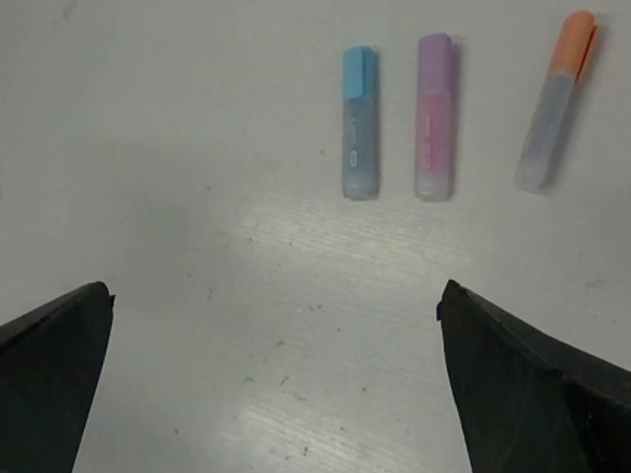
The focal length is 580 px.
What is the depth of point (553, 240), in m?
0.365
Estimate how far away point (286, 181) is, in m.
0.463
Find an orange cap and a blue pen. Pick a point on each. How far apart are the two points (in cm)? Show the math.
Orange cap: at (578, 34), depth ~ 36.3 cm
Blue pen: at (361, 75), depth ~ 43.1 cm
Difference in the image plane ~ 12.9 cm
Depth difference = 43.1 - 36.3 = 6.8 cm
Distance = sqrt(difference in the image plane**2 + depth difference**2) = sqrt(12.9**2 + 6.8**2) = 14.6 cm
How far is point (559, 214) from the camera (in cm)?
36.7
